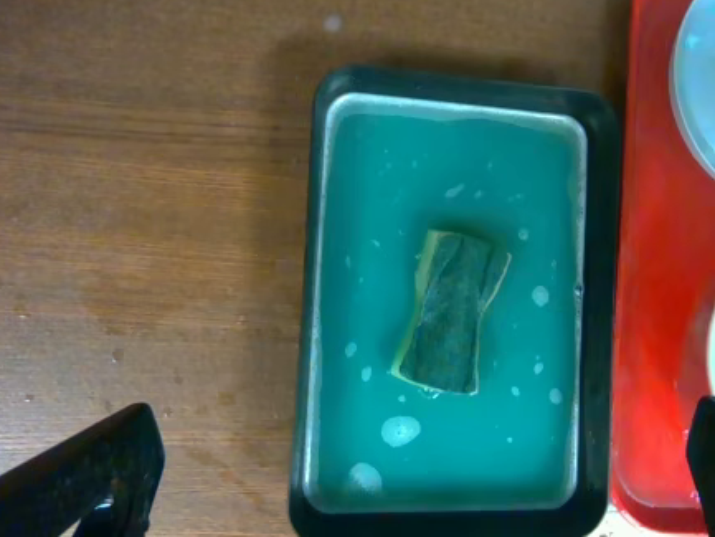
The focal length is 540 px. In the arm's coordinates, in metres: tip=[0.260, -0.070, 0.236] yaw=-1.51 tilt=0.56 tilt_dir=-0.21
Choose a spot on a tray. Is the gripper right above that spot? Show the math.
Tray: at (694, 228)
Spot straight below the gripper: (362, 327)
Offset right in the image ≈ 0.233 m
Offset up in the image ≈ 0.069 m
Image right, in the arm's axes = (cos(yaw), sin(yaw)) = (cos(-1.51), sin(-1.51)) = (0.061, -0.998)
Image up, in the arm's axes = (-sin(yaw), cos(yaw)) = (0.998, 0.061)
Move = offset right × image right + offset up × image up = 0.233 × (0.061, -0.998) + 0.069 × (0.998, 0.061) = (0.083, -0.228) m
Goal = tip + move = (0.260, -0.070) + (0.083, -0.228) = (0.343, -0.298) m
Distance to move = √(0.083² + (-0.228)²) = 0.243 m
Lined up (within 0.02 m)? 0.243 ≥ 0.02, so no
